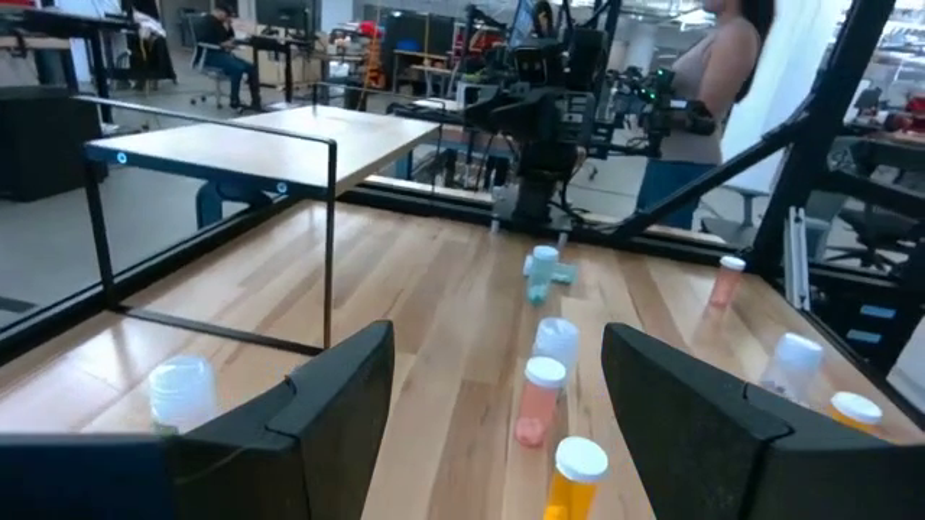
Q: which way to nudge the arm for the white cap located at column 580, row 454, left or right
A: Right, judging by the image.
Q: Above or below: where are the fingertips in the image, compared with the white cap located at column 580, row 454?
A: In the image, the fingertips are above the white cap located at column 580, row 454.
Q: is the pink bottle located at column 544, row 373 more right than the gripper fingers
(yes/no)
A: Yes
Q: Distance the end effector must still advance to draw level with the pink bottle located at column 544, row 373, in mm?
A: About 171 millimeters along the axis.
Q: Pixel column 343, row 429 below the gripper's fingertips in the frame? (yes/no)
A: Yes.
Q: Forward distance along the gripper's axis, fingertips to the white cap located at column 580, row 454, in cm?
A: Approx. 10.2 centimeters.
